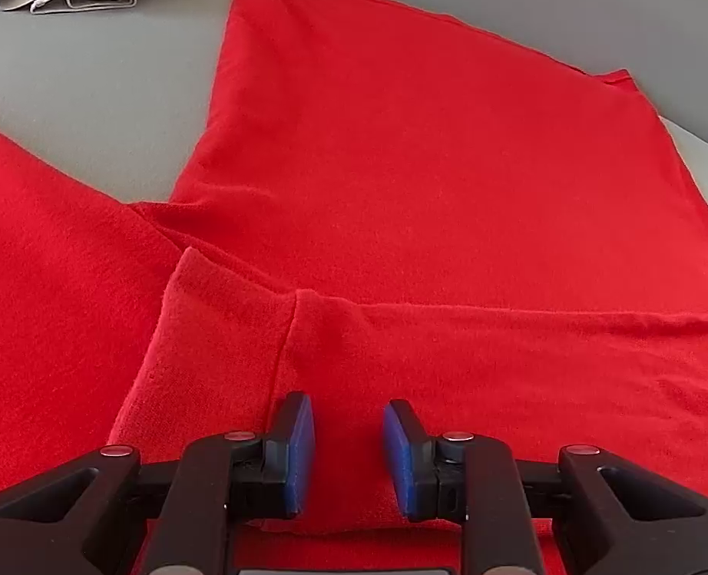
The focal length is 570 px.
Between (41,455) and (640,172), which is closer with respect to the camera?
(41,455)

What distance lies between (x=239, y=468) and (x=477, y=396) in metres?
0.106

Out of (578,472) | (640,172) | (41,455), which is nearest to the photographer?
(578,472)

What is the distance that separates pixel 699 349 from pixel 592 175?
6.04 inches

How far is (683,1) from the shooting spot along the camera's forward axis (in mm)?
473

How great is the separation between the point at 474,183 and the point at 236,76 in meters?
0.142

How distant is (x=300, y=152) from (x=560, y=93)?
271mm

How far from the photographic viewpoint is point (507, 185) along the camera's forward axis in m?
0.310

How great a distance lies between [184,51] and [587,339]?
0.274 m

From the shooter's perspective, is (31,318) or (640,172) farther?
(640,172)

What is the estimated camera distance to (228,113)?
0.864 feet

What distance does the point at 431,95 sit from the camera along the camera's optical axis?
0.356 meters

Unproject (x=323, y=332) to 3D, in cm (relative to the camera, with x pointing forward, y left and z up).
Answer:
(17.1, 0.9, -1.3)

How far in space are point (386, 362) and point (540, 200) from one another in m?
0.180

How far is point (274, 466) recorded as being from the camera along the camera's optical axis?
0.100 m

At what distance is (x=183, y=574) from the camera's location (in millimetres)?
61

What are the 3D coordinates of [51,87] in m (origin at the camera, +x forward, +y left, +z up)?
(0.252, 0.156, 0.102)

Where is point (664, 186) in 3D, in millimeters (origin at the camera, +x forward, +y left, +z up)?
(381, -235, 75)

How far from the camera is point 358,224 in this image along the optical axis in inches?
9.56

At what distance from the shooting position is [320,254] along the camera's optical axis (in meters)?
0.219

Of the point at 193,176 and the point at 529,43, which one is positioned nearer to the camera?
the point at 193,176

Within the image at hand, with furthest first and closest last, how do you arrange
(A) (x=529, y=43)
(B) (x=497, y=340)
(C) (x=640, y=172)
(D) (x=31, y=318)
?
1. (A) (x=529, y=43)
2. (C) (x=640, y=172)
3. (B) (x=497, y=340)
4. (D) (x=31, y=318)

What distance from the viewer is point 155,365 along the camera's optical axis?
0.459 feet
